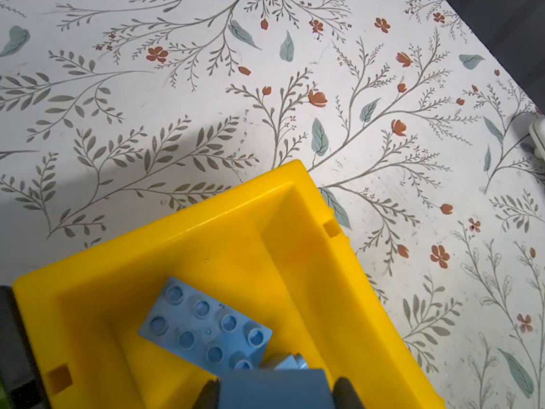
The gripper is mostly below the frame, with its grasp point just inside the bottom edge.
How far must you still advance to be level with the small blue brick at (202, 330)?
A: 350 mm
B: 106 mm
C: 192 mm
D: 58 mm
D
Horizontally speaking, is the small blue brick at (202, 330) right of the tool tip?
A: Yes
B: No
B
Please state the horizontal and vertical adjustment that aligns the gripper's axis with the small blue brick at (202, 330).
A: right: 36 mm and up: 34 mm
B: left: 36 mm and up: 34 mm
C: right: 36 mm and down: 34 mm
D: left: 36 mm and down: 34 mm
D
